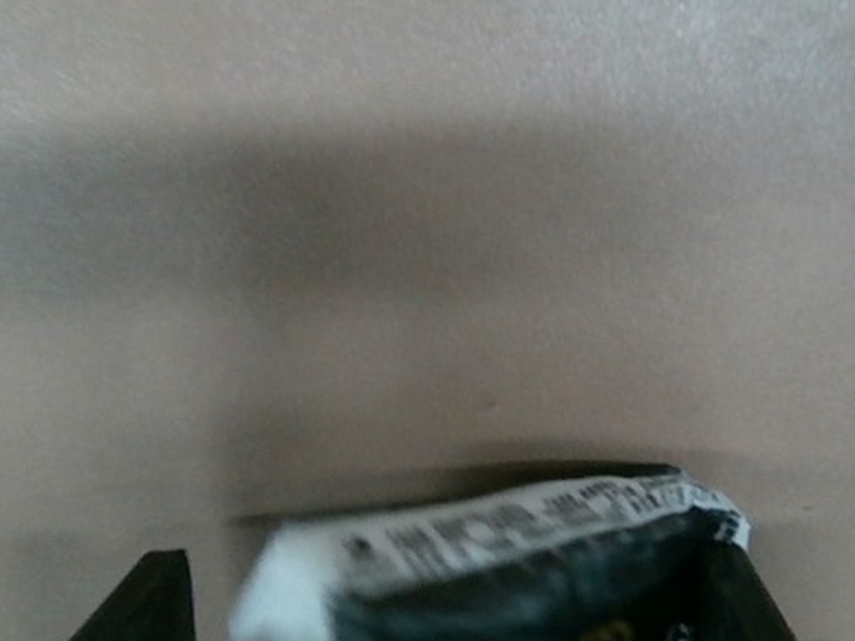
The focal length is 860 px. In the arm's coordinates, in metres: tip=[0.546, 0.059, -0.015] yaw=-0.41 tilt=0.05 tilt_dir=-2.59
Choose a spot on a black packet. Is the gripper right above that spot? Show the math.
Black packet: at (507, 633)
Spot straight below the gripper: (445, 562)
Gap right in the picture ≈ 0.012 m
Gap up in the picture ≈ 0.010 m (as if seen from straight overhead; perspective puts the point's pixel below the landing spot)
Picture right, in the arm's axes = (cos(yaw), sin(yaw)) = (cos(-0.41), sin(-0.41)) = (0.917, -0.399)
Picture up, in the arm's axes = (-sin(yaw), cos(yaw)) = (0.399, 0.917)
Move = gap right * picture right + gap up * picture up = 0.012 * (0.917, -0.399) + 0.010 * (0.399, 0.917) = (0.015, 0.004) m
New position = tip + move = (0.546, 0.059) + (0.015, 0.004) = (0.561, 0.063) m
Length of the move = sqrt(0.015^2 + 0.004^2) = 0.016 m
Lined up (within 0.02 m)? 0.016 < 0.02, so yes
